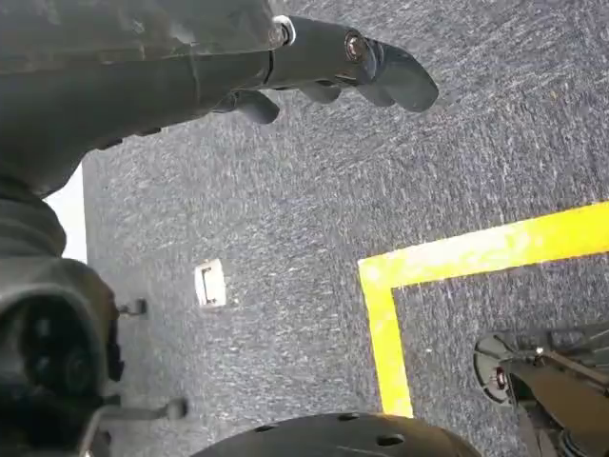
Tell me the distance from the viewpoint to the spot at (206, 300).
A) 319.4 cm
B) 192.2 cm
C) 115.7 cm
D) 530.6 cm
C) 115.7 cm

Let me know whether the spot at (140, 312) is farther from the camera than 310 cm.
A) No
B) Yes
A) No

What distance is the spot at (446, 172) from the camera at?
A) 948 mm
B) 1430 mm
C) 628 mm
C) 628 mm

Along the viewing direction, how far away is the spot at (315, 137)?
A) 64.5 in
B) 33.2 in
B) 33.2 in

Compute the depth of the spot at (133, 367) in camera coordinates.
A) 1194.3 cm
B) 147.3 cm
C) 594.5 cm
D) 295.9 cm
B) 147.3 cm

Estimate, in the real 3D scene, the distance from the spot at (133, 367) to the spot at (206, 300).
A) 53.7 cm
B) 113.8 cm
A) 53.7 cm

